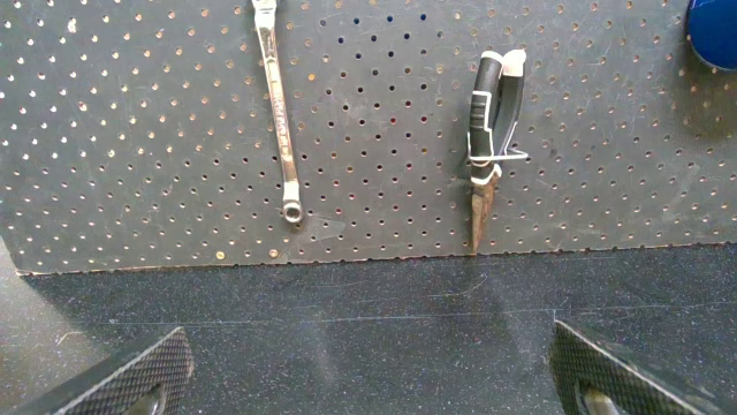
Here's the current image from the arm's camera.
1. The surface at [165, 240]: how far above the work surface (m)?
0.031 meters
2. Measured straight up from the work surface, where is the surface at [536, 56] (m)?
0.172 meters
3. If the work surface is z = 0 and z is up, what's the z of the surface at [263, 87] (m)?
0.161 meters
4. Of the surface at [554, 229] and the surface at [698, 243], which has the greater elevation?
the surface at [554, 229]
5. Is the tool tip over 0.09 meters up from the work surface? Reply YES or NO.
YES
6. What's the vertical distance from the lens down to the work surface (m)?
0.228 meters
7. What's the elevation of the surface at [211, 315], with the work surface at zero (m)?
0.000 meters
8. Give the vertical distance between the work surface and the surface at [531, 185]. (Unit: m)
0.066 meters
